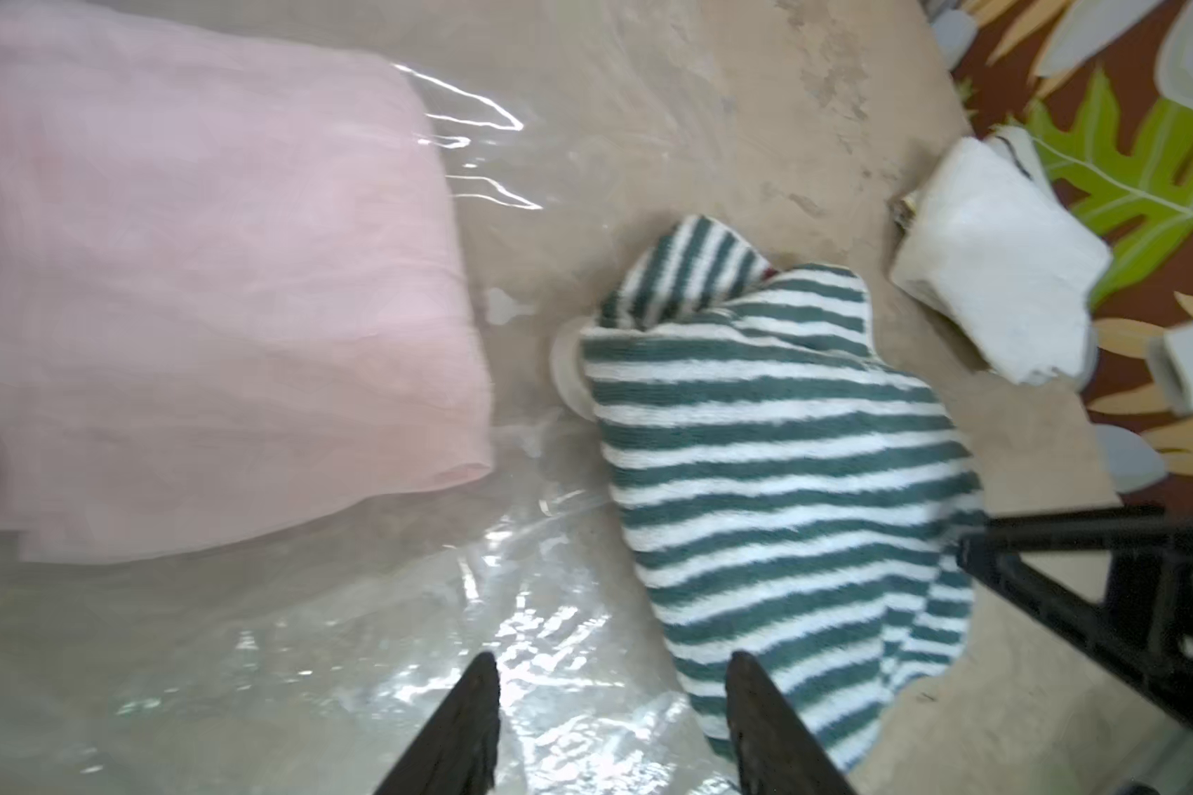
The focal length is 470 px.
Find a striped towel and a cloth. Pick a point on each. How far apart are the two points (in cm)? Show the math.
Striped towel: pixel (795, 489), depth ≈ 20.4 cm
Cloth: pixel (1001, 261), depth ≈ 37.2 cm
Offset across the image ≈ 26.7 cm
Depth offset = 37.2 - 20.4 = 16.8 cm
Straight-line distance = √(offset across the image² + depth offset²) = √(26.7² + 16.8²) = 31.5 cm
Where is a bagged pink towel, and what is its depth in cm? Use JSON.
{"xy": [182, 170], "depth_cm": 17.7}
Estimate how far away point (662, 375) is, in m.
0.188
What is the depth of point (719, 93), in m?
0.363
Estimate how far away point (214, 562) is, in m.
0.182
